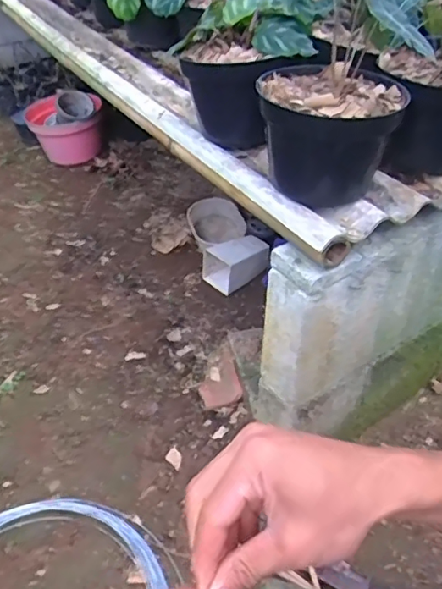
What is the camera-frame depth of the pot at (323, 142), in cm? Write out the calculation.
Edges: (258, 102), (409, 102)
Real size across the view ≈ 18.4 cm
Size in pixels = 409 - 258 = 151 px
Focal length ≈ 540 px
Distance = focal length · real size / size in pixels = 540 · 18.4 / 151 = 65.8 cm
